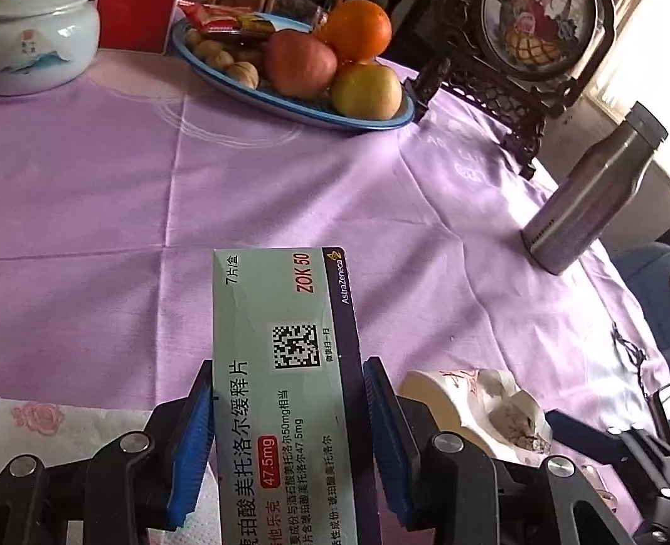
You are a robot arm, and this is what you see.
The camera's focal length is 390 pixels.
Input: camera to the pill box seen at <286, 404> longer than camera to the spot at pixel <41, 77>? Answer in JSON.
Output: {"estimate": false}
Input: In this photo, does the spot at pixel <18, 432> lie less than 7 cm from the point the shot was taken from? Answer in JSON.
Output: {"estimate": false}
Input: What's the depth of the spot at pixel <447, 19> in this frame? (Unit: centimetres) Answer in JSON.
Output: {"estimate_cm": 42.4}
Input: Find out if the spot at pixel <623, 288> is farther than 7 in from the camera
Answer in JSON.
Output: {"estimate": true}
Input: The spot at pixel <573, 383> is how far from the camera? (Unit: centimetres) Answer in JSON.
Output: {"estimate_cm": 27.8}
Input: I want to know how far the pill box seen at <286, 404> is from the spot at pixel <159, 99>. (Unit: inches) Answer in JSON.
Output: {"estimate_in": 11.9}
